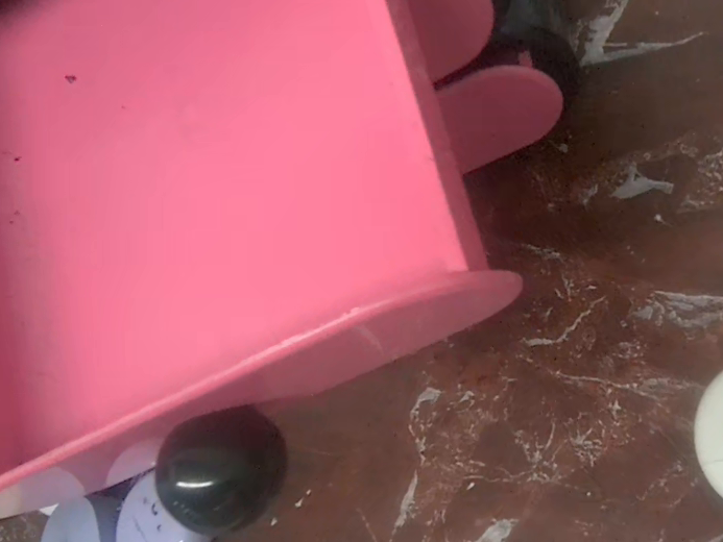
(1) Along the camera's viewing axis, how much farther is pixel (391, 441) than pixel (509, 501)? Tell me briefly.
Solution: Just about 4.4 cm.
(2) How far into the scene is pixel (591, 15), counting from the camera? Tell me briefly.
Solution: Close to 31.3 cm.
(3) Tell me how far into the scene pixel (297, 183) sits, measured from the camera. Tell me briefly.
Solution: The camera is 21.5 cm from pixel (297, 183).
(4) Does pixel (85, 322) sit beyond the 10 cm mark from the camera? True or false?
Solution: True.
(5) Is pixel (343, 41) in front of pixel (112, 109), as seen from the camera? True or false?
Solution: True.
